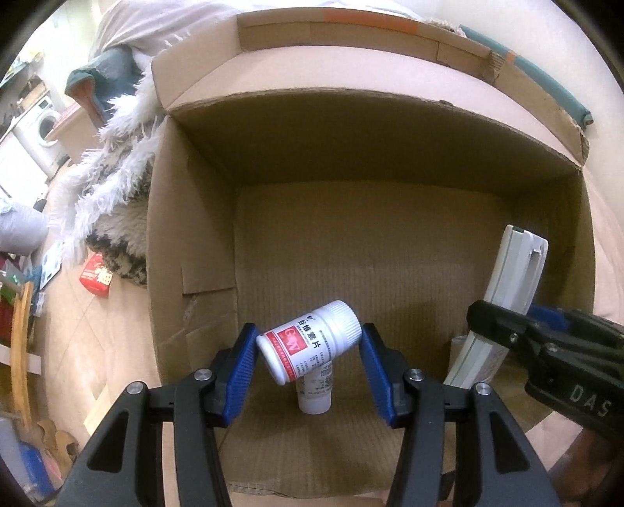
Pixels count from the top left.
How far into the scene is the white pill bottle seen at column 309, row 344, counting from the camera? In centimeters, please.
10.1 centimeters
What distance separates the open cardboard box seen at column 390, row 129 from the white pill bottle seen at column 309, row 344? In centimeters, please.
11.0 centimeters
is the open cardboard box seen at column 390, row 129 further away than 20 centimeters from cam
nope
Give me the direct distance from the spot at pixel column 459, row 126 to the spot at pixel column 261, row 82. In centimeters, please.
9.6 centimeters
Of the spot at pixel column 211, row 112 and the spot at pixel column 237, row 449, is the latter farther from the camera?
yep
